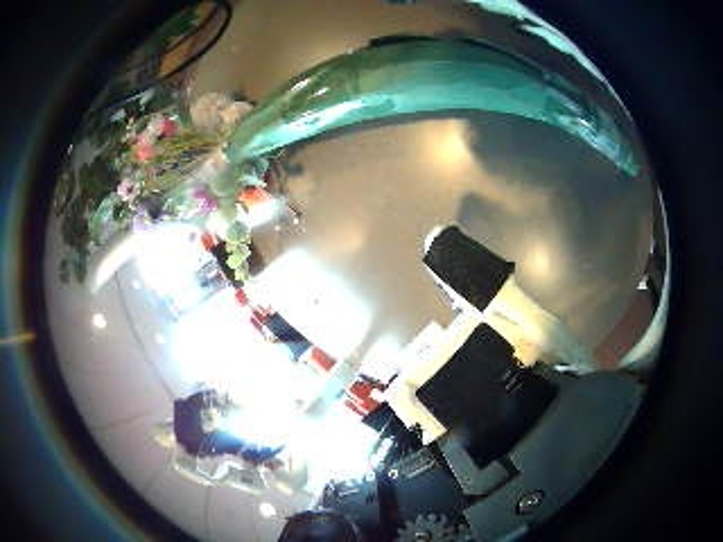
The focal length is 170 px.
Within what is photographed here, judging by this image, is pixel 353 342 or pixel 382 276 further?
pixel 353 342

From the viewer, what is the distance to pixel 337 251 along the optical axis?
0.184 m

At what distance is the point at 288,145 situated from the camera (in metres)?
0.139

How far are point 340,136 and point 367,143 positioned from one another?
0.025 meters

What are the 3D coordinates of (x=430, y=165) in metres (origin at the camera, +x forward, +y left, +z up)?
(0.089, -0.045, 0.062)

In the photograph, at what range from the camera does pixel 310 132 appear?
8.4 cm

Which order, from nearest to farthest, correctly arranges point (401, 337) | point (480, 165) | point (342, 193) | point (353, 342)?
1. point (480, 165)
2. point (342, 193)
3. point (401, 337)
4. point (353, 342)

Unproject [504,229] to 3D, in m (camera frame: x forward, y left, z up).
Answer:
(0.082, -0.091, 0.023)

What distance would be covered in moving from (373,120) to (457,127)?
0.053 metres

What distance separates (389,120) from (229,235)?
0.177 metres

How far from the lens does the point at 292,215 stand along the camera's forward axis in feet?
0.628

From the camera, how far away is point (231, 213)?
13.9 cm

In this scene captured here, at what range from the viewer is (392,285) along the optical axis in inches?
6.54

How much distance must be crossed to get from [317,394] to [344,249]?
53.2cm

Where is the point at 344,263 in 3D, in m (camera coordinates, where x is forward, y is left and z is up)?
(0.188, 0.013, 0.004)

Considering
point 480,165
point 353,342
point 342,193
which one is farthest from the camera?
point 353,342

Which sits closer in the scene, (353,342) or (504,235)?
(504,235)

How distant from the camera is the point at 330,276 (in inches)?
8.65

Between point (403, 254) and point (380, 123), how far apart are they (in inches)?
3.88

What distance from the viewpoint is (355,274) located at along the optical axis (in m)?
0.188

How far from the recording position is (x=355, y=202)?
5.34 inches

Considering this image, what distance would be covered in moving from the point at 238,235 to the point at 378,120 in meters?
0.166

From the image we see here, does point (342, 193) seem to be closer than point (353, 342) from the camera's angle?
Yes
